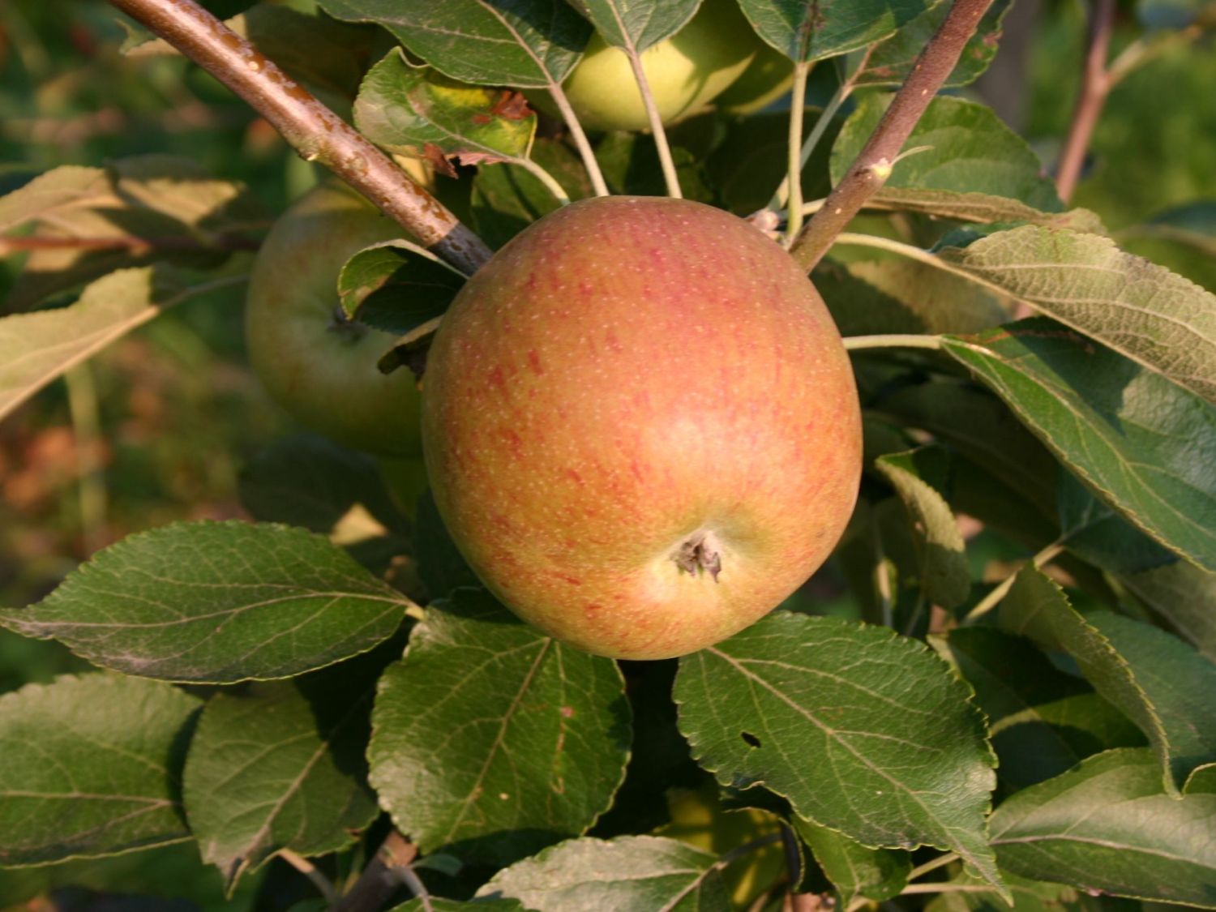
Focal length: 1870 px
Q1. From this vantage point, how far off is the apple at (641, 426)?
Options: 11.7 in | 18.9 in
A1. 11.7 in

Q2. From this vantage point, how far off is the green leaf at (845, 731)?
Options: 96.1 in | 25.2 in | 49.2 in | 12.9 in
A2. 12.9 in

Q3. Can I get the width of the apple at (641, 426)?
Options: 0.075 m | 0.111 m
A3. 0.075 m

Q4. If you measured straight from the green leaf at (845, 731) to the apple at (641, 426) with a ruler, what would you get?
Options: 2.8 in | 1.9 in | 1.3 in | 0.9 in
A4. 2.8 in

